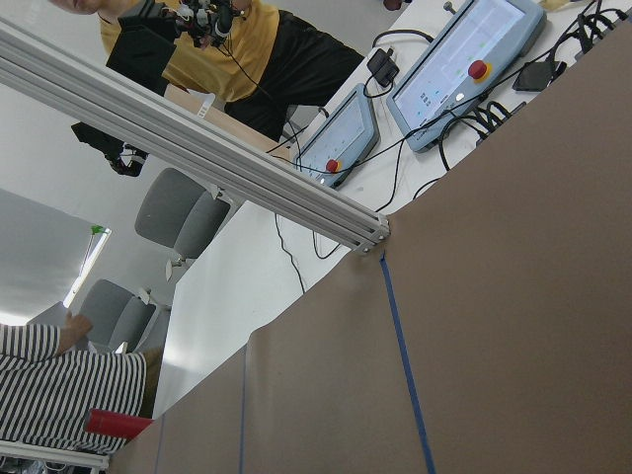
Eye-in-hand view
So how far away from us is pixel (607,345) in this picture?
0.381 m
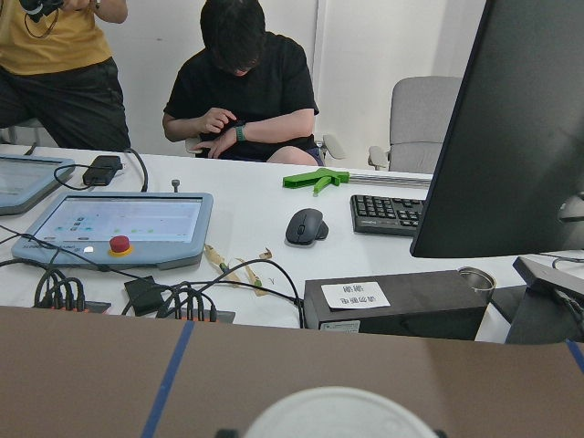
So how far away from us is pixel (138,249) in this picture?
0.675 m
